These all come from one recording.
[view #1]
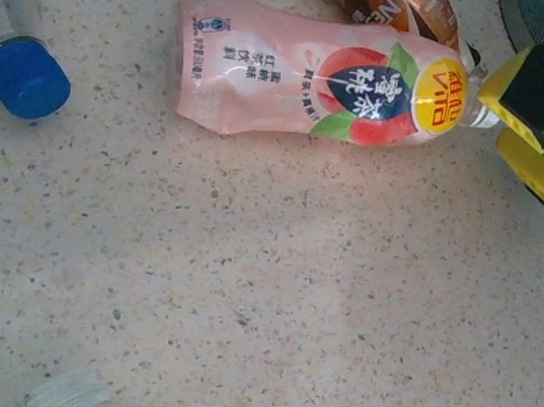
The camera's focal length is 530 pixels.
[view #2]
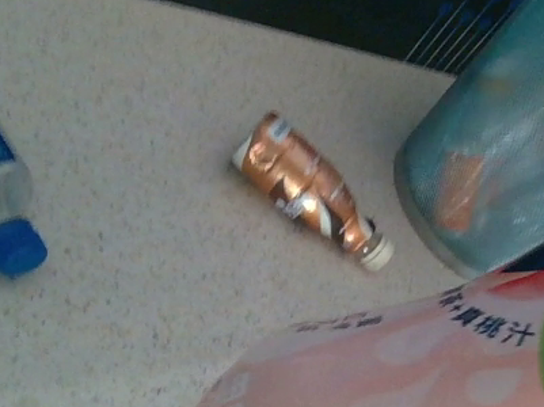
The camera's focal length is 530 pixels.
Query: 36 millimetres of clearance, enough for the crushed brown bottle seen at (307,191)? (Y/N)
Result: N.
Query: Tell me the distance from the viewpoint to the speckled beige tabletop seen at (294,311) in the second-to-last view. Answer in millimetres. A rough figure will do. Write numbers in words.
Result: Three hundred millimetres.
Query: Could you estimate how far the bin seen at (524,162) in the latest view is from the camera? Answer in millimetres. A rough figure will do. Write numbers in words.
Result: Four hundred thirty-four millimetres.
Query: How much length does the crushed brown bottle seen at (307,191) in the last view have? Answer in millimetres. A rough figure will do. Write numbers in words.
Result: One hundred sixty-four millimetres.
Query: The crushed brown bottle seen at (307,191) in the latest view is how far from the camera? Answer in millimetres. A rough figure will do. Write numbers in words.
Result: Four hundred forty-two millimetres.
